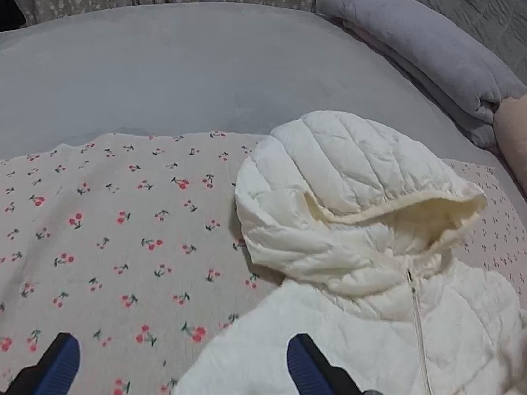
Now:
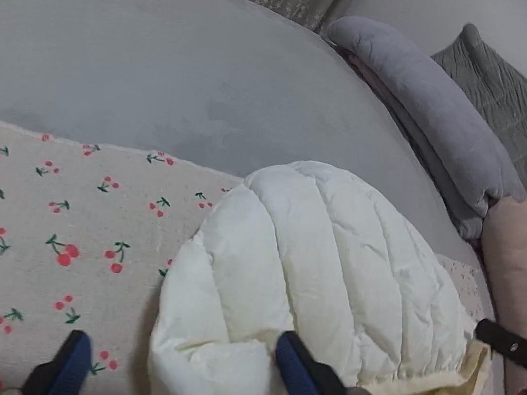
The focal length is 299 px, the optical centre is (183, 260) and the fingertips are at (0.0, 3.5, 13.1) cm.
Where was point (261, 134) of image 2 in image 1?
[275, 107]
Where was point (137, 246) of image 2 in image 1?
[217, 175]
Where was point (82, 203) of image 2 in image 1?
[183, 163]
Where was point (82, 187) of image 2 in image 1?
[180, 155]
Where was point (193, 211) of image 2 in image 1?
[242, 155]
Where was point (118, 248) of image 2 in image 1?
[208, 178]
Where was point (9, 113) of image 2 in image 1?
[123, 129]
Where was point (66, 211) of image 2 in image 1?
[176, 167]
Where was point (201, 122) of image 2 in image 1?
[232, 109]
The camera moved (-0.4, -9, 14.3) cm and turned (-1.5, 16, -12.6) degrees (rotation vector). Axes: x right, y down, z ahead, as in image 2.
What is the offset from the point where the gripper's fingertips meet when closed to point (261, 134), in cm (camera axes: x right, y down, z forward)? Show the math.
Match in image 1: (275, 107)
Lens distortion: too large to triangulate
Depth ~ 28.3 cm
Right of the camera ~ 8.0 cm
Down from the camera ~ -13.0 cm
From the fingertips = (right, down, depth) - fingertips = (8.0, -13.0, 28.3) - (0.0, 3.5, 13.1) = (8.0, -16.5, 15.2) cm
Between the fingers? no
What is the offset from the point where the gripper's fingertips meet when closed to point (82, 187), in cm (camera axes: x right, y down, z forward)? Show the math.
Match in image 1: (180, 155)
Lens distortion: small
Without the rotation = (180, 155) rotated by (1.5, -16, 12.6) degrees = (120, 135)
Shift in y = 135 - 187 = -52 px
Pixels from centre = 135 - 260 = -125 px
Depth = (focal length * move down - pixels from centre * move ahead) / shift = (299 * (-9) - (-125) * 14.3) / (-52) = (-2691 - (-1787.5)) / (-52) = -903.5 / (-52) = 17.4 cm
Right of the camera ~ -6.2 cm
Down from the camera ~ -4.5 cm
From the fingertips = (right, down, depth) - fingertips = (-6.2, -4.5, 17.4) - (0.0, 3.5, 13.1) = (-6.2, -8.0, 4.3) cm
Between the fingers? no
